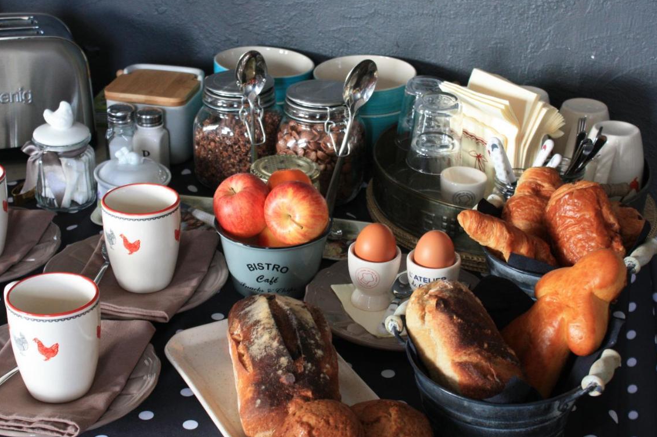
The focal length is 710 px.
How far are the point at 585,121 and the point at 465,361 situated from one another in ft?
2.25

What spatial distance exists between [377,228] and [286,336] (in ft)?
0.63

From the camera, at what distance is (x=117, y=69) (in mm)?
1559

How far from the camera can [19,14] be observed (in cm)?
129

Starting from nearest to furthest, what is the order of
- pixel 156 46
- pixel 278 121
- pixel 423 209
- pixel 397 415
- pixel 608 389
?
pixel 397 415 → pixel 608 389 → pixel 423 209 → pixel 278 121 → pixel 156 46

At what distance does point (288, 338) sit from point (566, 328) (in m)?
0.27

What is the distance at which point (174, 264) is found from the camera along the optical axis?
0.90m

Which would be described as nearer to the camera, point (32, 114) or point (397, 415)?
point (397, 415)

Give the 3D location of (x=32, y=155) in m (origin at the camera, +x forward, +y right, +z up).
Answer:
(1.05, -0.44, 0.09)

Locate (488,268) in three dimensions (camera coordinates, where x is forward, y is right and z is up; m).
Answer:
(0.82, 0.18, -0.06)

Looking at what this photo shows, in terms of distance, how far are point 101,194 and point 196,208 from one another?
5.6 inches

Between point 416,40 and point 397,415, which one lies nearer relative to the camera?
point 397,415

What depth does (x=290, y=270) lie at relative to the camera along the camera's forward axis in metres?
0.88

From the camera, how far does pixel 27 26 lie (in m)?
1.24

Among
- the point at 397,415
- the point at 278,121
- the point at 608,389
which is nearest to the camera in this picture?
the point at 397,415

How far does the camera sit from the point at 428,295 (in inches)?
26.6

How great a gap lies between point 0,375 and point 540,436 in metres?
0.53

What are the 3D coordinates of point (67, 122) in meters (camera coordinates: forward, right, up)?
(1.06, -0.39, 0.14)

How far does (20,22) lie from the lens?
4.14 feet

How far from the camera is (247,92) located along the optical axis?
1.11 metres

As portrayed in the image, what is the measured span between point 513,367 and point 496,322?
84 mm

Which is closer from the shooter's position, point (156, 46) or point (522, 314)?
point (522, 314)

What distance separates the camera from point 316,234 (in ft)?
2.83
